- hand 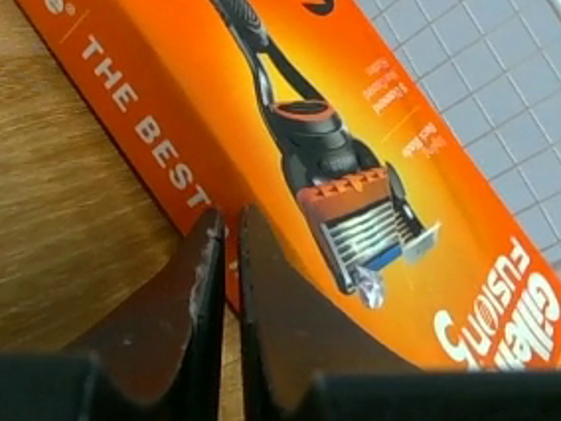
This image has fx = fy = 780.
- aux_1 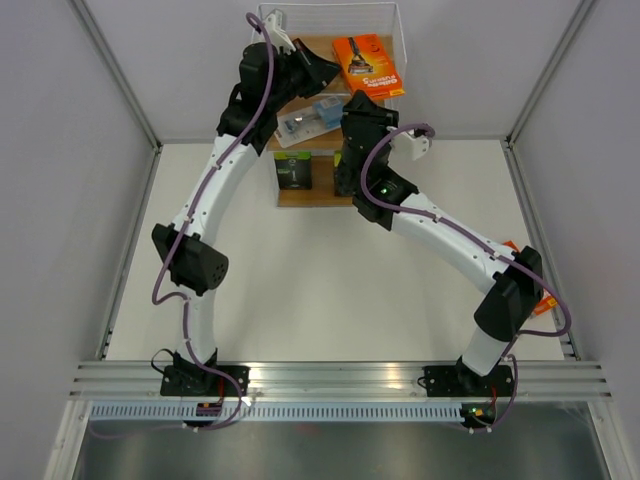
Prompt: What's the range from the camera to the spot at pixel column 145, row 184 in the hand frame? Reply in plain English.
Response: 170mm or so.

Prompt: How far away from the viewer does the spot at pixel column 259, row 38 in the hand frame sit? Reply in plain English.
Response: Close to 187mm.

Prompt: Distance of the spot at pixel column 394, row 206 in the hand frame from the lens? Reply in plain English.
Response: Maybe 194mm.

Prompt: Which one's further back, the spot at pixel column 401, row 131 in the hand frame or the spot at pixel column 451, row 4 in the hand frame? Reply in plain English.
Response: The spot at pixel column 451, row 4 in the hand frame sits farther back.

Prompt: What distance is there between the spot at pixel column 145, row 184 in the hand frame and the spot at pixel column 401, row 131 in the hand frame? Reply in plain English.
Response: approx 81mm

